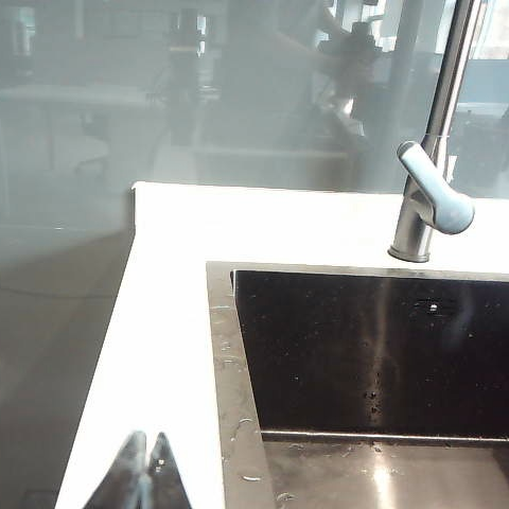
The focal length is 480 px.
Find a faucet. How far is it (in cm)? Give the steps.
Location: (432, 207)
Opposite edges: (428, 258), (450, 24)
Size in the image = sqrt((450 - 428)^2 + (258 - 24)^2) = 235 px
Actual size: about 24.8 cm
Depth = focal length * actual size / size in the image = 480 * 24.8 / 235 = 50.7 cm
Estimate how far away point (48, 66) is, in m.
0.560
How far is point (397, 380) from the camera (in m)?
0.540
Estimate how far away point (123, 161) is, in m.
0.603
